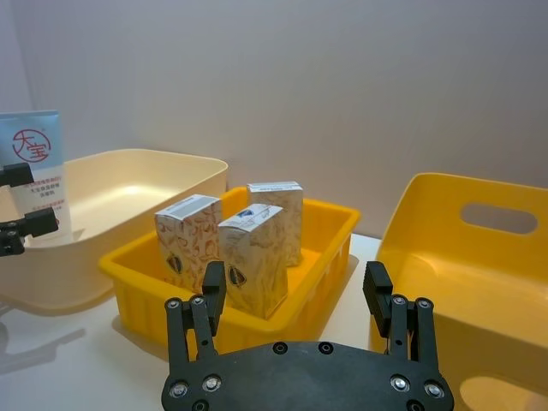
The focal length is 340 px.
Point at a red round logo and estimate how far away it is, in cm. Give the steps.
Location: (31, 145)
Endpoints: (31, 129), (31, 162)
Size in pixels = 162 - 129 = 33 px
Real size ≈ 3.7 cm
Distance = focal length · real size / size in pixels = 340 · 3.7 / 33 = 38.1 cm
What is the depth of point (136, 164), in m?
0.642
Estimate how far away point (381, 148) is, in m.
0.466
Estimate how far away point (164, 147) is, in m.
0.633
